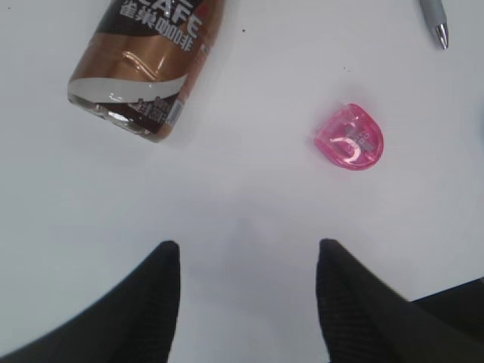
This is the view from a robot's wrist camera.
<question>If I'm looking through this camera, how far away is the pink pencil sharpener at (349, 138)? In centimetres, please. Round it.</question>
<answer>Looks like 24 centimetres.</answer>
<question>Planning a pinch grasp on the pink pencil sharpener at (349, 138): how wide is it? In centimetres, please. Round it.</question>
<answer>My estimate is 4 centimetres.</answer>
